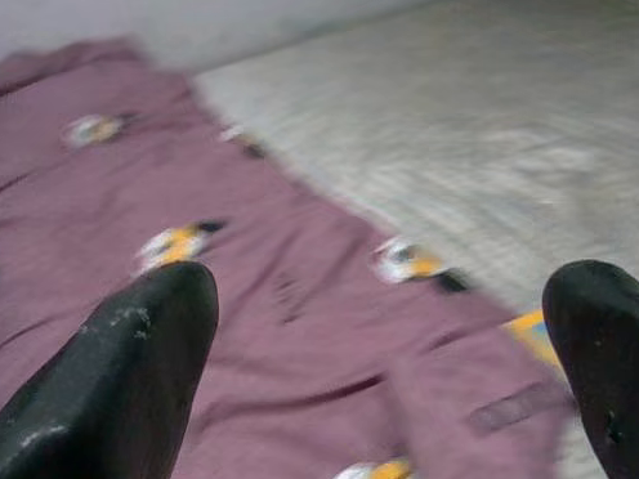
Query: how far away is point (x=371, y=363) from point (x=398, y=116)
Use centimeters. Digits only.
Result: 62.2
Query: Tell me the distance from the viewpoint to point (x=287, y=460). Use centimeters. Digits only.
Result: 42.5
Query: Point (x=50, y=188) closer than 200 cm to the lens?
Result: yes
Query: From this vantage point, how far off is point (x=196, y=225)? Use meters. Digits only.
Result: 0.748
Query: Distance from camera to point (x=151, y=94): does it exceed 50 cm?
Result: yes
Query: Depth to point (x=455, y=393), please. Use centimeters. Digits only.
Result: 40.7
